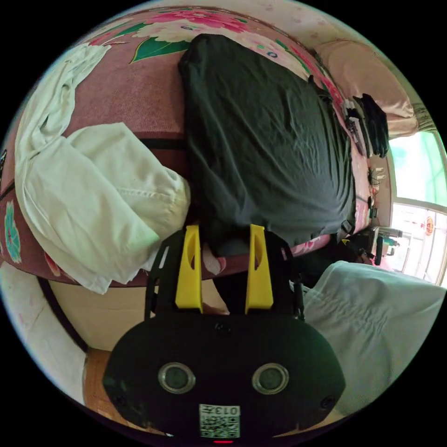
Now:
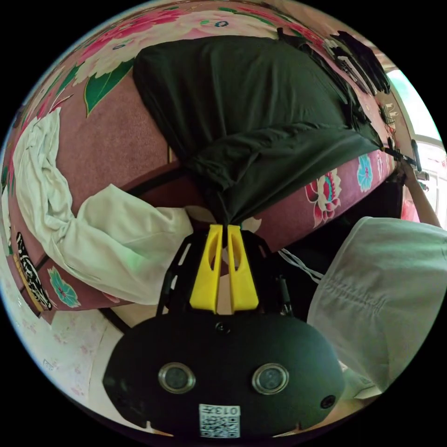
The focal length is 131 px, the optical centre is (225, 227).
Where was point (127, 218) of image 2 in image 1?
[121, 159]
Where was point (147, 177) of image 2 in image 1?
[160, 135]
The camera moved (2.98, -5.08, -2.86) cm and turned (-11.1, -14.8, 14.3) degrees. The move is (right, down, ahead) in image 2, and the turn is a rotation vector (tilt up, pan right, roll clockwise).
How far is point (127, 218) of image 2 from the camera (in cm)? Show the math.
In image 1: (121, 159)
Lens distortion: too large to triangulate
Estimated depth ≈ 13.7 cm
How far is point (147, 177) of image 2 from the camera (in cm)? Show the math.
In image 1: (160, 135)
Lens distortion: too large to triangulate
Estimated depth ≈ 15.6 cm
